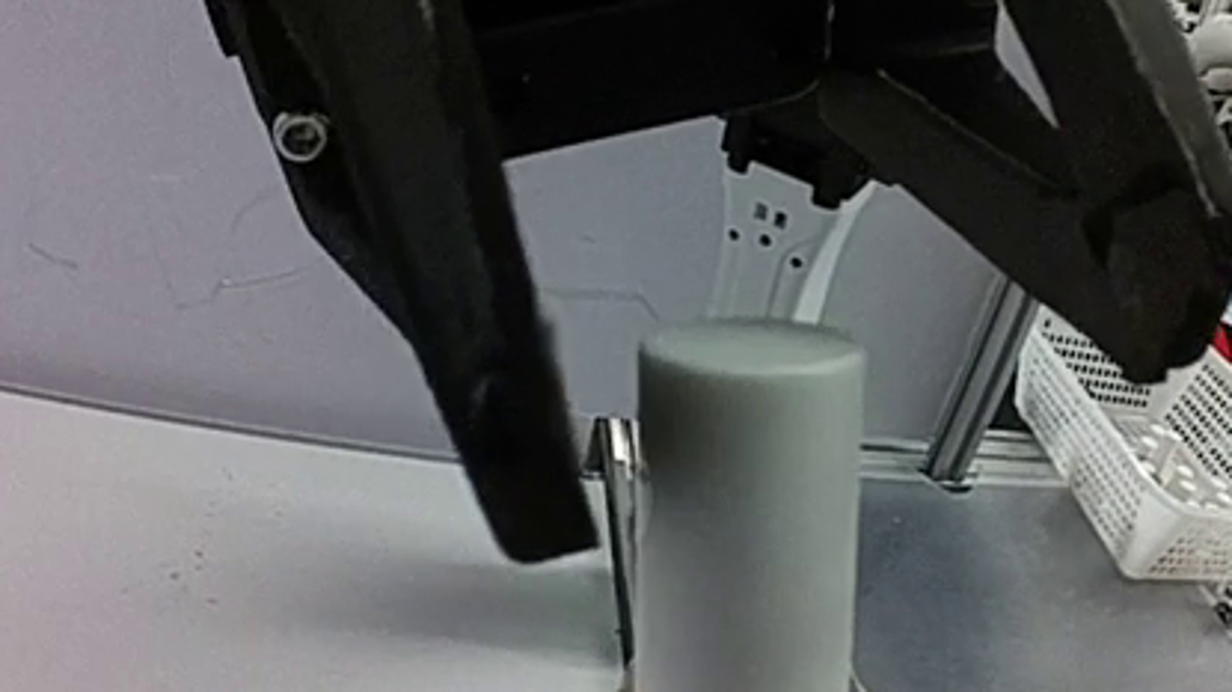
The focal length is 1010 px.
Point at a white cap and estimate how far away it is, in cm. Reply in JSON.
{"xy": [746, 405], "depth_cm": 6.8}
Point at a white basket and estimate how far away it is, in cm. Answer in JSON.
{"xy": [1096, 426], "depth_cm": 84.8}
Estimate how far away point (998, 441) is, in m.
0.951
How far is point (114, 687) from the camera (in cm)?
47.2
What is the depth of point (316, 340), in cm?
71.2
